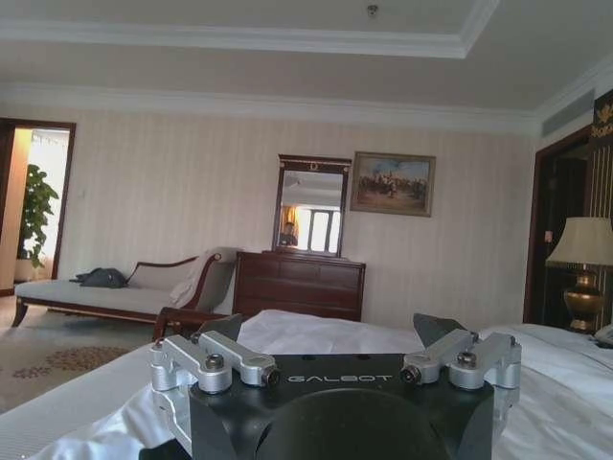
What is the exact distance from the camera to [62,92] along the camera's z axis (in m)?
3.94

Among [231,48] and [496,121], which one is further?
[496,121]

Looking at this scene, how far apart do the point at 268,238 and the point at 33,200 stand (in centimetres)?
317.1

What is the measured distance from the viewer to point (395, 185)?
3604mm

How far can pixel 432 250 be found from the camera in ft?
11.63

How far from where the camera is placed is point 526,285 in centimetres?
337.4

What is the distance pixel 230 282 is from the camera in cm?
341.8

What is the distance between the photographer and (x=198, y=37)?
285.1cm

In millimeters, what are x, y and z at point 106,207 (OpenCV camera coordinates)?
(-2054, -272, 3842)

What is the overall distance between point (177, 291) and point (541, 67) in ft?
10.91

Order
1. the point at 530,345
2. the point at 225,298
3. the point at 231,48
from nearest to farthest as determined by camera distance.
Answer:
the point at 530,345 → the point at 231,48 → the point at 225,298

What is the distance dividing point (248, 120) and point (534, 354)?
10.606ft

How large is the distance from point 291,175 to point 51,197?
3.20 meters

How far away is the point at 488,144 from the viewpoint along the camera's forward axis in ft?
11.63

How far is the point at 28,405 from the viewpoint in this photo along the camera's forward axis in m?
1.03

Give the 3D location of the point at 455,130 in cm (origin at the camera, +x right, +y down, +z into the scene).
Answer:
(140.6, -98.3, 357.9)

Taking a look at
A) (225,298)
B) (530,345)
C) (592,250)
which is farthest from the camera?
(225,298)

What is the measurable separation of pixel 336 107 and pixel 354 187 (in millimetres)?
807

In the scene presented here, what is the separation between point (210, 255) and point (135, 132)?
5.753 ft

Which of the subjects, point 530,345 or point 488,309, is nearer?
point 530,345

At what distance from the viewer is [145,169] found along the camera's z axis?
150.89 inches

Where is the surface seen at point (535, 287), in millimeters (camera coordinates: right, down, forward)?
(1997, 464, 3278)

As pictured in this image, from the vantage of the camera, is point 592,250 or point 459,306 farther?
point 459,306
